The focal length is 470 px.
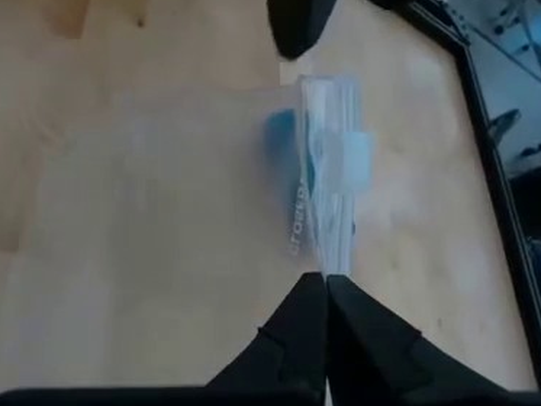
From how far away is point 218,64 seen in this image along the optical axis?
40.1 cm

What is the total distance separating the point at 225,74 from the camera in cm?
40.0

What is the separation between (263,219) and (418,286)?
18.0cm

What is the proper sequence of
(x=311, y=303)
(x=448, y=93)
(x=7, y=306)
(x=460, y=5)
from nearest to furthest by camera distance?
1. (x=311, y=303)
2. (x=7, y=306)
3. (x=448, y=93)
4. (x=460, y=5)

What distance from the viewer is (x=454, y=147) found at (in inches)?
23.68

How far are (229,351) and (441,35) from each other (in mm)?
595

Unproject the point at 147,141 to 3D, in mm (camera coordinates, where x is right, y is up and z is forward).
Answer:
(-85, 43, 327)

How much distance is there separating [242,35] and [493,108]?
2955 mm

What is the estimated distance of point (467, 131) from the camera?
641 millimetres

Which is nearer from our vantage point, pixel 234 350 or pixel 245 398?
pixel 245 398

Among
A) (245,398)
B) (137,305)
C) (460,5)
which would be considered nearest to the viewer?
(245,398)

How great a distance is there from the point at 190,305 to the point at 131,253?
0.049 metres

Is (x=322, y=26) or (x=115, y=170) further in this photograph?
(x=115, y=170)

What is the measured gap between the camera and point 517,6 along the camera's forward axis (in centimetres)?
386.8

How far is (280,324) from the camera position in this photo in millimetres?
76

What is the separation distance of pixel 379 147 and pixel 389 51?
0.170 meters

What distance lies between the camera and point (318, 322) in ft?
0.250

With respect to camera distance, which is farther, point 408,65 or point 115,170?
point 408,65

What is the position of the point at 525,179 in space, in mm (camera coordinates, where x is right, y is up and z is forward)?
(587, 55, 1063)

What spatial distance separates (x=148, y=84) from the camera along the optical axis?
0.348 meters

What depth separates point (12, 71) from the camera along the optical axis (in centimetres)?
28.9

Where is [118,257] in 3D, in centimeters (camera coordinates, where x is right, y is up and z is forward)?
(-9.1, -3.3, 28.1)

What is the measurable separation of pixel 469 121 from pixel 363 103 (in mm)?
230
